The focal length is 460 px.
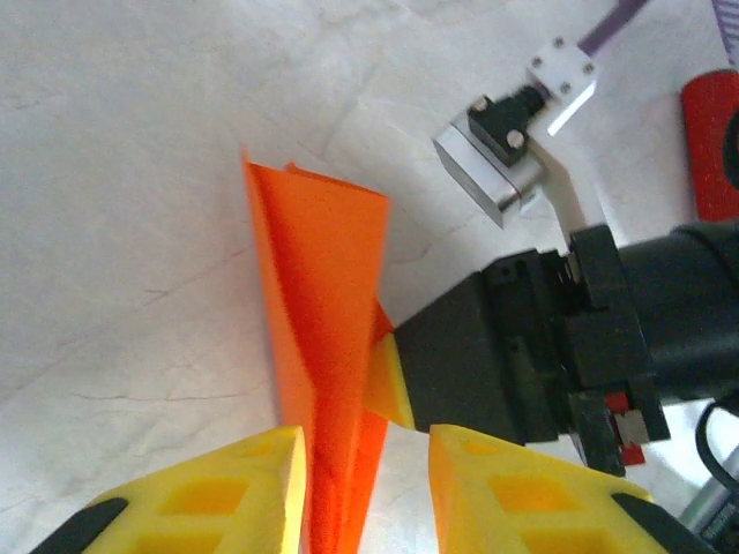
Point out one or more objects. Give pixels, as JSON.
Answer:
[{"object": "paper plane", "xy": [323, 289]}]

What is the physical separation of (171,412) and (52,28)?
14.8cm

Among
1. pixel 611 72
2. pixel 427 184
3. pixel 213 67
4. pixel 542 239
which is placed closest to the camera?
pixel 213 67

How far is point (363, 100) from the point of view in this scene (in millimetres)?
229

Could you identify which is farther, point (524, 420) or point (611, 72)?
point (611, 72)

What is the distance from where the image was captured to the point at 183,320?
0.573ft

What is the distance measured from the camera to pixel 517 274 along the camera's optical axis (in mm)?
152

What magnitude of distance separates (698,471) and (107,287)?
0.409 m

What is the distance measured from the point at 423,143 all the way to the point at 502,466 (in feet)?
0.661

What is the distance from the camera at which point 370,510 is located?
0.667 feet

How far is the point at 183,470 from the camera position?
71 mm

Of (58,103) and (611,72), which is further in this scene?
(611,72)

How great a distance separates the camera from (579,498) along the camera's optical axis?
2.48 inches

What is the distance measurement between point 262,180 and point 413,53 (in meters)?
0.126

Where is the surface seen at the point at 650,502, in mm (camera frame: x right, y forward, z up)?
(40, 62, -31)

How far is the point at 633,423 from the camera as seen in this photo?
0.394 feet

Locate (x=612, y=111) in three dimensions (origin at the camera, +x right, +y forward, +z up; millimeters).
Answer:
(189, 340, 127)

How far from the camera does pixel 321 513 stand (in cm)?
17.5
